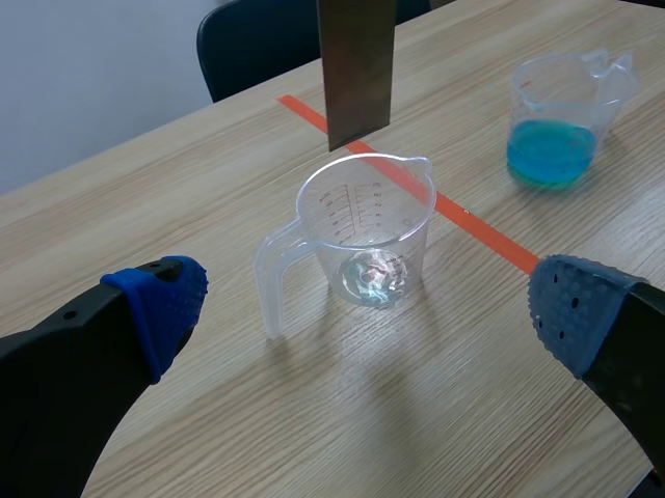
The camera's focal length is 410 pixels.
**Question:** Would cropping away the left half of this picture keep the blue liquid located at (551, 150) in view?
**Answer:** yes

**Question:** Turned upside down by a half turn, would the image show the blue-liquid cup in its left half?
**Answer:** yes

